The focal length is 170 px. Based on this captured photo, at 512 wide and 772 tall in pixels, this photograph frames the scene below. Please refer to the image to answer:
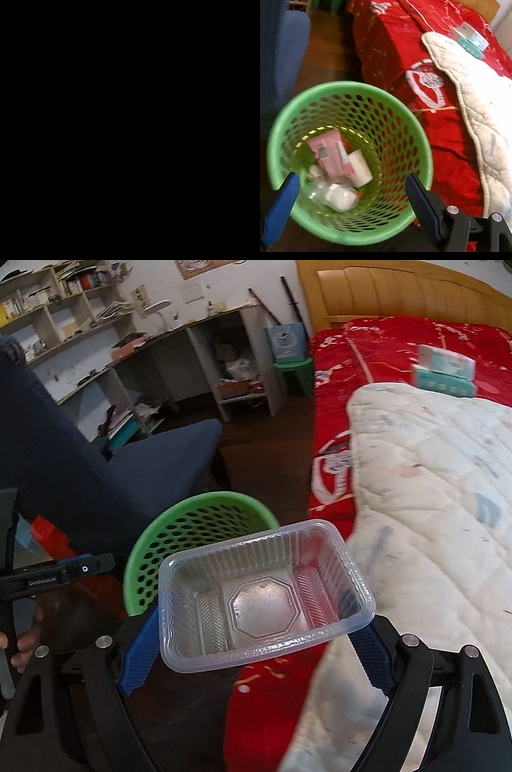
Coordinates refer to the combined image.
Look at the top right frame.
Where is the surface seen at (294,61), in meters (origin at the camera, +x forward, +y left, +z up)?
(0.302, 0.186, 0.139)

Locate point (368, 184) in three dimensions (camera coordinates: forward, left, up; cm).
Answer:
(43.8, 4.4, -15.8)

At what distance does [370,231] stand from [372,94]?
237mm

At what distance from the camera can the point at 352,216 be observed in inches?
12.15

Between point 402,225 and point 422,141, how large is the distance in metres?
0.154

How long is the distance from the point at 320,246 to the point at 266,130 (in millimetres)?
490

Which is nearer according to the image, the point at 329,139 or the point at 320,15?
the point at 329,139

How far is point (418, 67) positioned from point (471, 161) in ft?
0.912

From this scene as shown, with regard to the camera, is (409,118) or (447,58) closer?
(409,118)

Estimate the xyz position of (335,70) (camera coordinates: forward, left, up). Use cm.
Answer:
(93.1, 28.9, 32.7)

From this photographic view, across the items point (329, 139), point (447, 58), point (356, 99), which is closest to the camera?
point (356, 99)

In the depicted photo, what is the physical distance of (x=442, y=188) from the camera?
0.966 ft

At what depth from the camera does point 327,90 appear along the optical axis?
27.1 cm

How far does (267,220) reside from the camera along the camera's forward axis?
0.053 meters

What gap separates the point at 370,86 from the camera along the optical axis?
12.19 inches

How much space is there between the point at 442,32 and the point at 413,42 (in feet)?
0.557

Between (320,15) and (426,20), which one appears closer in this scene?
(426,20)

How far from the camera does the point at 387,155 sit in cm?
40.8

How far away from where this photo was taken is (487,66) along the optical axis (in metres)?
0.599

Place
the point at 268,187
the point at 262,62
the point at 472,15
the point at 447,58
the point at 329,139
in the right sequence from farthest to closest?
the point at 472,15 > the point at 268,187 > the point at 447,58 > the point at 329,139 > the point at 262,62

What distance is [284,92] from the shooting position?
0.821ft

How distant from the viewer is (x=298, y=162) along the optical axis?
0.368m

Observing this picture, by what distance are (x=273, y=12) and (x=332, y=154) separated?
31.4cm
